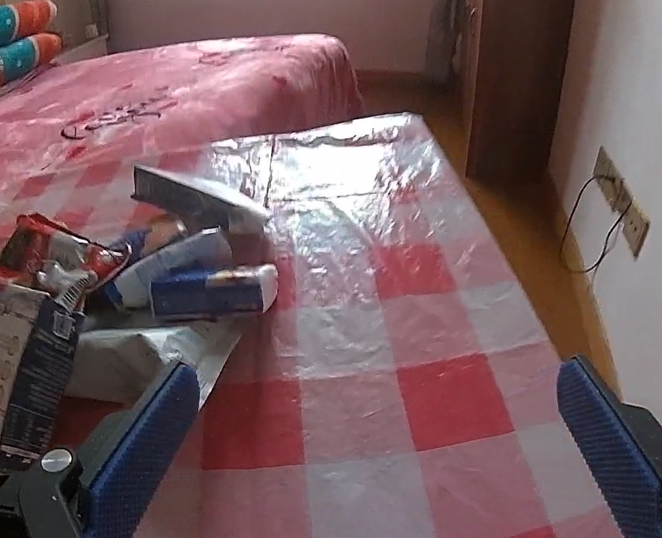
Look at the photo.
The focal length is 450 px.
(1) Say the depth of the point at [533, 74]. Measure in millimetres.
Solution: 1282 mm
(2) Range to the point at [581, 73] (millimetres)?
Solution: 1080 mm
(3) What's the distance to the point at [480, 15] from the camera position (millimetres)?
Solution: 1238 mm
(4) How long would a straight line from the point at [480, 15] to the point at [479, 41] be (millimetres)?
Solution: 94 mm
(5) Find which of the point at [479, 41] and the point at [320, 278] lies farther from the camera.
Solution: the point at [479, 41]
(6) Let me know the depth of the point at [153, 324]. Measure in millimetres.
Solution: 267 mm
